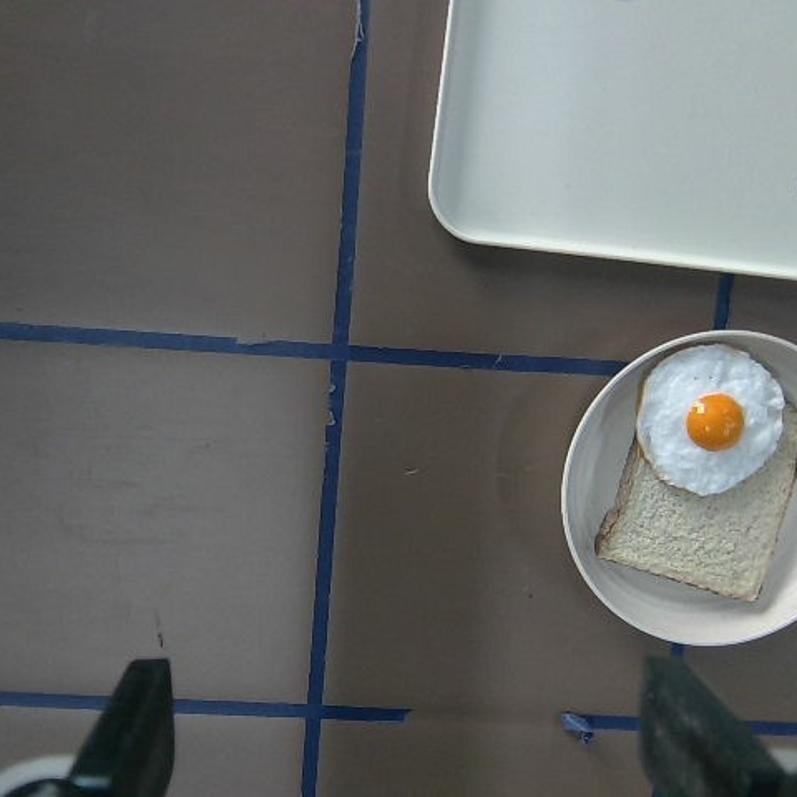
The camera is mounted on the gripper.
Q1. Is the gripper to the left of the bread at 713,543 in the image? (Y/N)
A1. Y

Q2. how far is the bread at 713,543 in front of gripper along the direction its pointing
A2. About 32.1 cm.

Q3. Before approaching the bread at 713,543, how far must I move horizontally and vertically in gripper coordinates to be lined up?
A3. 22.0 cm right / 6.9 cm down.

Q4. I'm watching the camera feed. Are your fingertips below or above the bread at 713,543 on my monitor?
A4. Below.

